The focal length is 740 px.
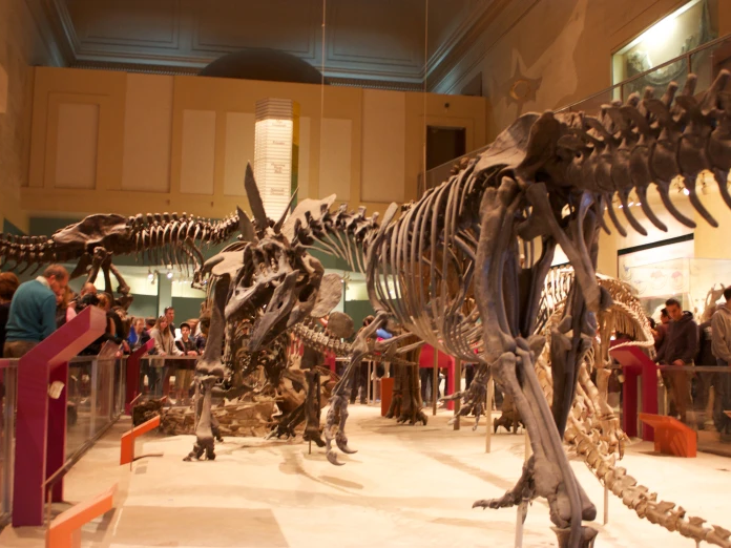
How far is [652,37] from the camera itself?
11.1 meters

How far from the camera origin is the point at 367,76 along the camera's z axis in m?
18.9

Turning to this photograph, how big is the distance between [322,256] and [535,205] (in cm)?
1349

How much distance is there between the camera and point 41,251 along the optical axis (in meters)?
9.95

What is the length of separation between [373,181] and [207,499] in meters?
12.5

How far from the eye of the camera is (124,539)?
13.9ft

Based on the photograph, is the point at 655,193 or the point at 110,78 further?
the point at 110,78

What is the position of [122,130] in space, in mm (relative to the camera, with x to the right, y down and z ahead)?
(-5323, -3140, 16223)

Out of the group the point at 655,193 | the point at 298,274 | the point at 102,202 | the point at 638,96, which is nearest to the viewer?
the point at 638,96

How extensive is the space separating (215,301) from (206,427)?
1.17 metres

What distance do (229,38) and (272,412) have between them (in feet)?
38.9

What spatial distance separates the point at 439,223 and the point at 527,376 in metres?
1.51

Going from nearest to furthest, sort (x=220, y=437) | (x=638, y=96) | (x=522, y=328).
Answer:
(x=638, y=96) < (x=522, y=328) < (x=220, y=437)

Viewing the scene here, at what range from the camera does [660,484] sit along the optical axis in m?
6.24

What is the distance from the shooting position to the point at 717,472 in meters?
6.89

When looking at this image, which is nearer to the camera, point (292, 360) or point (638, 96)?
point (638, 96)

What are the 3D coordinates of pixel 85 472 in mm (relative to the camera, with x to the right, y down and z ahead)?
(-2340, 1664, 6199)

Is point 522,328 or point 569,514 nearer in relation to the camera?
point 569,514

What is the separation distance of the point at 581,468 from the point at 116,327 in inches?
213

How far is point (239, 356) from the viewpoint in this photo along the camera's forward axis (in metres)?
8.23

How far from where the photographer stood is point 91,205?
1597 cm

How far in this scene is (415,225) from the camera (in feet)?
14.6

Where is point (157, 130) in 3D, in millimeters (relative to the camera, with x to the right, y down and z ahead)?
(-4608, -3171, 16366)
